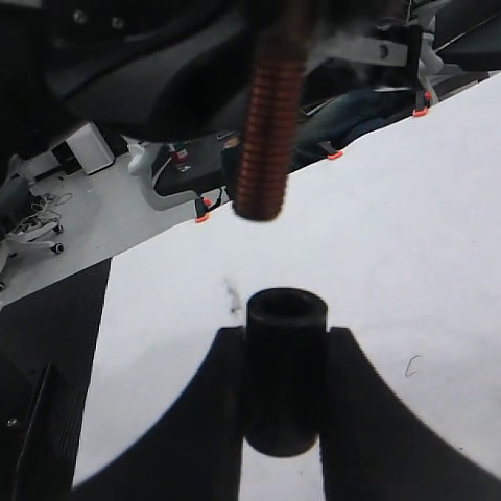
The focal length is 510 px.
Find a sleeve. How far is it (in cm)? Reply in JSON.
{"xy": [286, 382], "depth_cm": 10.3}
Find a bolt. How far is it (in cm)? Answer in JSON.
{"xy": [262, 125], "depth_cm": 7.6}
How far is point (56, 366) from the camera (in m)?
0.502
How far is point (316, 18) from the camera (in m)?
0.072
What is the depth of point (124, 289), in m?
0.593
